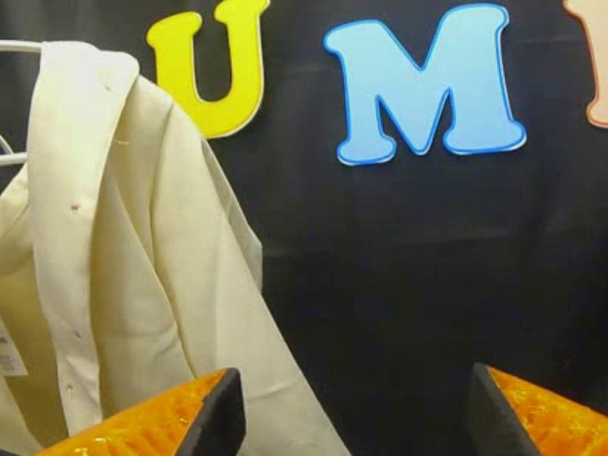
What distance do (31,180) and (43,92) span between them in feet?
0.22

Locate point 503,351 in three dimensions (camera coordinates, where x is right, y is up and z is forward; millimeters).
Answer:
(396, -297, 872)

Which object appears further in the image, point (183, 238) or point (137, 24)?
point (137, 24)

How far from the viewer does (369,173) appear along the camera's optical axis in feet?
2.76

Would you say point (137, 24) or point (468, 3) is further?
point (137, 24)

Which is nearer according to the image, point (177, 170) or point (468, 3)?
point (177, 170)

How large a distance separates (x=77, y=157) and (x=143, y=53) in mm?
778

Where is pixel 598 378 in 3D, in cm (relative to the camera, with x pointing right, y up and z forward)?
(64.3, -40.9, 86.7)

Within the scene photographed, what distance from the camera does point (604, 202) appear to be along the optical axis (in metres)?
0.74

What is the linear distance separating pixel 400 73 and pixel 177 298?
0.64 m

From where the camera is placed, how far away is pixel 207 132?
2.984ft

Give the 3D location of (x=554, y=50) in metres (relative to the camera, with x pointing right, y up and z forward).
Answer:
(0.443, 0.352, 0.699)

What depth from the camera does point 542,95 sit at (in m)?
0.72

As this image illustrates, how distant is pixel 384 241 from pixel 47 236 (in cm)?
66.6

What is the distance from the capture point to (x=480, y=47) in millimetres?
735

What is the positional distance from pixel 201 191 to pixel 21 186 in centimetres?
14.4

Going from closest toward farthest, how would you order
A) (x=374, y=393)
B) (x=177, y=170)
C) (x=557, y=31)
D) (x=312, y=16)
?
(x=177, y=170), (x=557, y=31), (x=312, y=16), (x=374, y=393)

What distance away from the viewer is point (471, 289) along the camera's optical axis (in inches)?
33.38

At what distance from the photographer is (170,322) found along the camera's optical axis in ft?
1.12

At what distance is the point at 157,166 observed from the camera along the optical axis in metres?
0.33

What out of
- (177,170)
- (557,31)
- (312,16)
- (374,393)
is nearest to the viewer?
(177,170)

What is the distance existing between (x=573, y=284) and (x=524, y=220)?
184 millimetres

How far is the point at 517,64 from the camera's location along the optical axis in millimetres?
724
